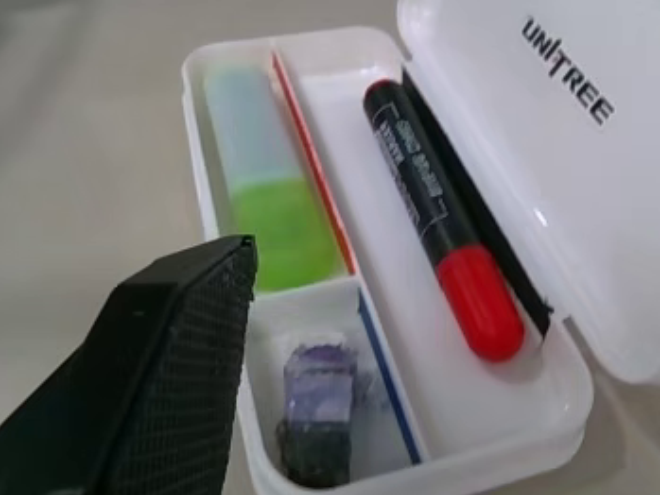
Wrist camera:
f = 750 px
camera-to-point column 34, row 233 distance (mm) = 238
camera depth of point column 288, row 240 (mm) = 210
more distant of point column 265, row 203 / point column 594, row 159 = point column 265, row 203
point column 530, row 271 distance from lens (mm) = 197
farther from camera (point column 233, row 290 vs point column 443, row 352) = point column 443, row 352
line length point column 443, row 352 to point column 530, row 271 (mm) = 32
